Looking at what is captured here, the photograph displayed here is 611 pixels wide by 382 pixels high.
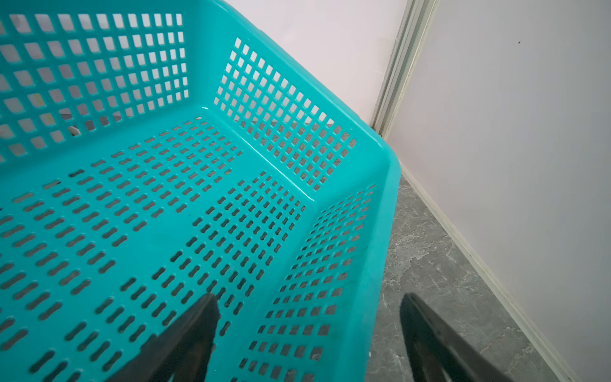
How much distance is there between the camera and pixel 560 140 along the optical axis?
22.8cm

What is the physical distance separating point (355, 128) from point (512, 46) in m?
0.246

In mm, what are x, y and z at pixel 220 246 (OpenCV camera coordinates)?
(-76, 49, 187)

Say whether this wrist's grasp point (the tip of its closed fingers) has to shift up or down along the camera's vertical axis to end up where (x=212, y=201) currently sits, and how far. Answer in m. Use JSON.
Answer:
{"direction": "up", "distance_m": 0.037}

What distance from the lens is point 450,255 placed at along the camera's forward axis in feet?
0.806

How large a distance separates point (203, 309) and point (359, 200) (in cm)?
14.2

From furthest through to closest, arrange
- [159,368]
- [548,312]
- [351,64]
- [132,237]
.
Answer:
[351,64]
[548,312]
[132,237]
[159,368]

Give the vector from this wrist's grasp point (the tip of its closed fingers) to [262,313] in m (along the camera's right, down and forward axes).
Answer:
(-0.034, 0.039, 0.067)

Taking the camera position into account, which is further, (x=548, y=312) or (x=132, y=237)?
(x=548, y=312)

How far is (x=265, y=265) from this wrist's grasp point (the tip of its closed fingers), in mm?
105

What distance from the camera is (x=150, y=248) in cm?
16.0

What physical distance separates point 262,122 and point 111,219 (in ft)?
0.521

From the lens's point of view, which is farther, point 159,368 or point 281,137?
point 281,137

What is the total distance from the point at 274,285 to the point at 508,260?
0.989 feet

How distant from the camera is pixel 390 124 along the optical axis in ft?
1.568

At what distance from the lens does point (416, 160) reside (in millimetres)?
420

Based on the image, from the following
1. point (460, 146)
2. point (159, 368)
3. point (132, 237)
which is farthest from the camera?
point (460, 146)

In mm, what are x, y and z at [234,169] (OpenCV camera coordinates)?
(-79, -17, 236)

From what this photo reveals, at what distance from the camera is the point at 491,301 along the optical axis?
214 millimetres

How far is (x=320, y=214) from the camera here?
24.3 cm

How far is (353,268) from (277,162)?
169mm

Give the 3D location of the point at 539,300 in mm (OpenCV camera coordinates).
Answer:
(263, 122, 242)

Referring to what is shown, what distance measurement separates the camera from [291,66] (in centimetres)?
20.8

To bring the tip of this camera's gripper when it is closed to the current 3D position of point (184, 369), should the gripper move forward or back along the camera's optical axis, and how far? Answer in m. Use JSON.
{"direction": "back", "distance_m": 0.020}

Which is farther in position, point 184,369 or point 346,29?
point 346,29

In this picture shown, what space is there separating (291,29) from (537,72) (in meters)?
0.329

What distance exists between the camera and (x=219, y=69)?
0.775 ft
